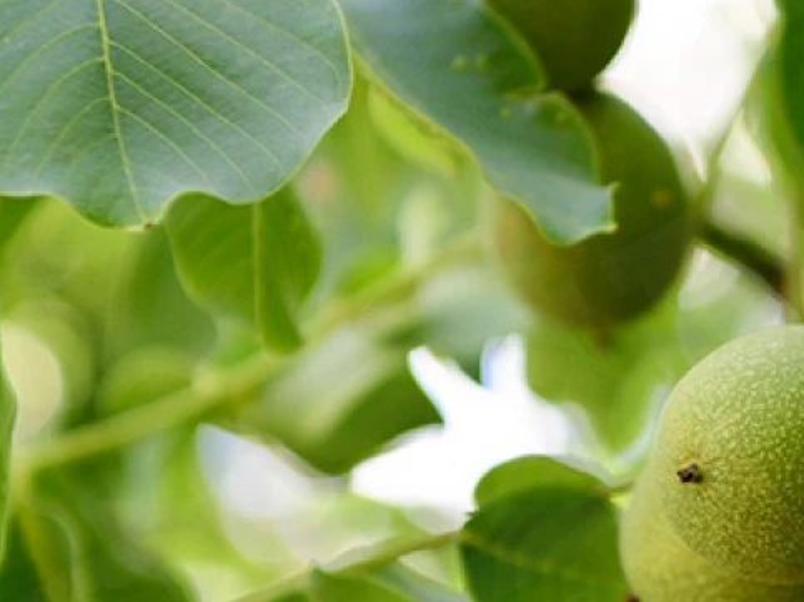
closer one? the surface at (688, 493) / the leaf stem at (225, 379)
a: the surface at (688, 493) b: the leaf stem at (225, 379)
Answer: a: the surface at (688, 493)
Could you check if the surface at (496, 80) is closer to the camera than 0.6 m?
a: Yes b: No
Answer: a: Yes
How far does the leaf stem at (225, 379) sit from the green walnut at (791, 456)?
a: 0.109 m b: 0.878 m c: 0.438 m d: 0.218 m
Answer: d: 0.218 m
